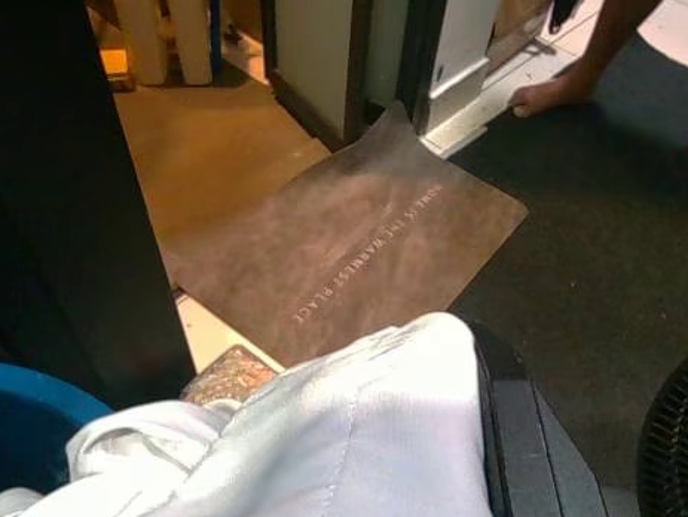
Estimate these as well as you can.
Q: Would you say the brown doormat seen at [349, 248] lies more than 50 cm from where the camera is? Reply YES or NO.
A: YES.
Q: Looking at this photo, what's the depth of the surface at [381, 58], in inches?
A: ~41.3 in.
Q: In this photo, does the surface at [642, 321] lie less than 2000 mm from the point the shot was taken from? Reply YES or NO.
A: YES.
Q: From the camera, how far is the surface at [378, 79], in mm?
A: ~1081 mm.
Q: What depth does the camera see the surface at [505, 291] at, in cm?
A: ~98.7 cm.
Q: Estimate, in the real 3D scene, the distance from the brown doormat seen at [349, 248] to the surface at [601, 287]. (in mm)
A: ~433 mm.
